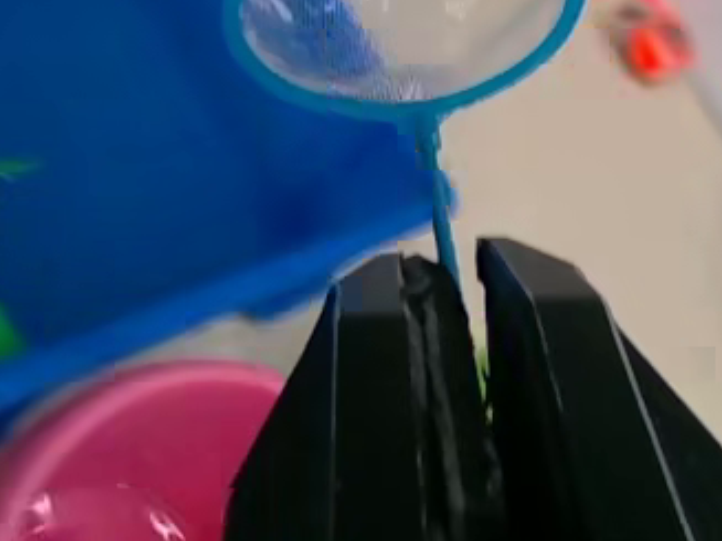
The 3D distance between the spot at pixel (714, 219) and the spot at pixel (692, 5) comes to 7 inches.
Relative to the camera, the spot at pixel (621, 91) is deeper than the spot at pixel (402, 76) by 17 inches.
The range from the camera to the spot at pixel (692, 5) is 25 inches.
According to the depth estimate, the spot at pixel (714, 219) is 23 inches from the camera.
